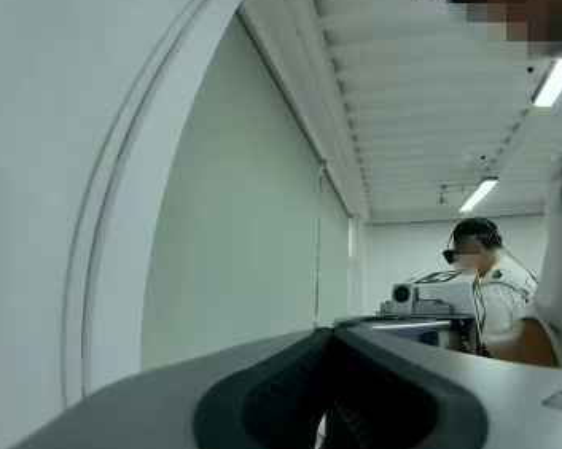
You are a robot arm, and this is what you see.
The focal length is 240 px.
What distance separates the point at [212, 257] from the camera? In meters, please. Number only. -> 0.897
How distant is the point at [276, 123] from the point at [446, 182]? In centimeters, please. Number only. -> 308.3
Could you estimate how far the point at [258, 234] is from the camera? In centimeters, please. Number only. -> 122.8
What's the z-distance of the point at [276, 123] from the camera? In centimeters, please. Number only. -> 147.3
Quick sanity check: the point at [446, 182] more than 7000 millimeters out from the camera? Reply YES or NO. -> NO.
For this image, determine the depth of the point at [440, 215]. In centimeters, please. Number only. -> 402.8
